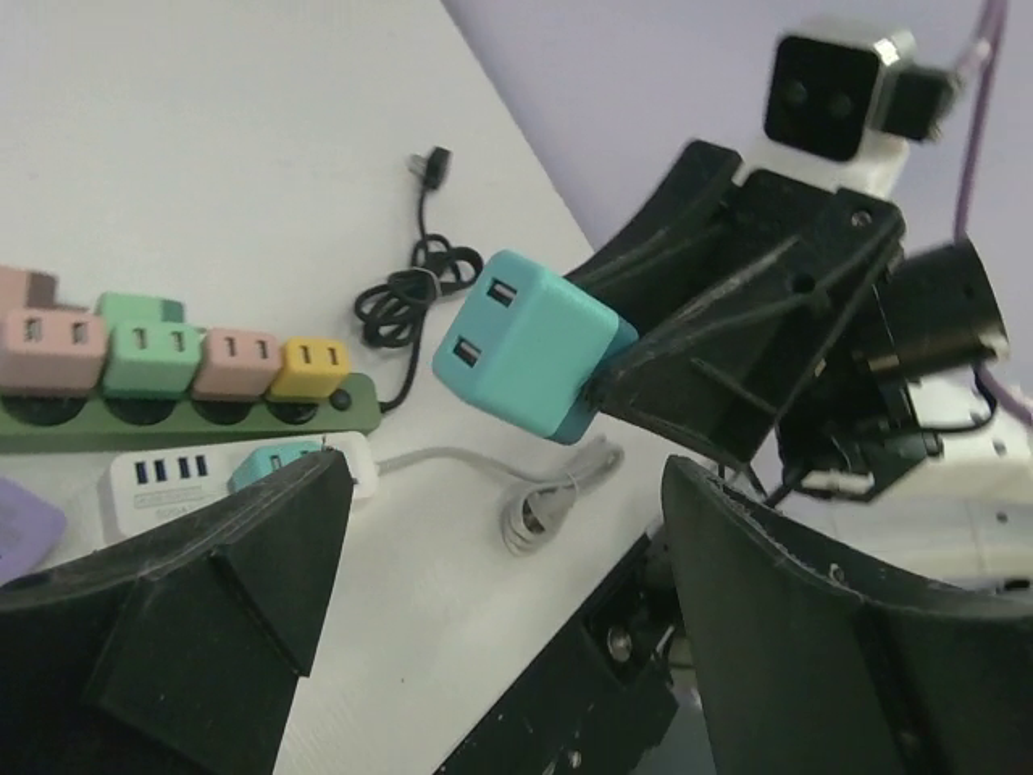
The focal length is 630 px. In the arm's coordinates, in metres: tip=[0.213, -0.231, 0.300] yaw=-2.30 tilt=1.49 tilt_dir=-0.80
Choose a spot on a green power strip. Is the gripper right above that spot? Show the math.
Green power strip: at (94, 428)
Going straight down, the gripper lands at: (157, 644)
Error right in the image ≈ -0.069 m
Error up in the image ≈ 0.097 m
Image right, in the arm's axes = (cos(yaw), sin(yaw)) = (cos(-2.30), sin(-2.30)) = (-0.666, -0.746)
Image up, in the arm's axes = (-sin(yaw), cos(yaw)) = (0.746, -0.666)
Move = error right × image right + error up × image up = -0.069 × (-0.666, -0.746) + 0.097 × (0.746, -0.666) = (0.118, -0.013) m
Target = tip + move = (0.213, -0.231) + (0.118, -0.013) = (0.331, -0.244) m
Length of the move = √(0.118² + (-0.013)²) = 0.119 m
Lined up (within 0.02 m)? 0.119 ≥ 0.02, so no
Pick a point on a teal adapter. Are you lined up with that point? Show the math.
Teal adapter: at (528, 338)
Going straight down, the gripper lands at: (157, 644)
Error right in the image ≈ -0.003 m
Error up in the image ≈ 0.028 m
Image right, in the arm's axes = (cos(yaw), sin(yaw)) = (cos(-2.30), sin(-2.30)) = (-0.666, -0.746)
Image up, in the arm's axes = (-sin(yaw), cos(yaw)) = (0.746, -0.666)
Move = error right × image right + error up × image up = -0.003 × (-0.666, -0.746) + 0.028 × (0.746, -0.666) = (0.023, -0.016) m
Target = tip + move = (0.213, -0.231) + (0.023, -0.016) = (0.236, -0.247) m
Length of the move = √(0.023² + (-0.016)²) = 0.028 m
Lined up (within 0.02 m)? 0.028 ≥ 0.02, so no
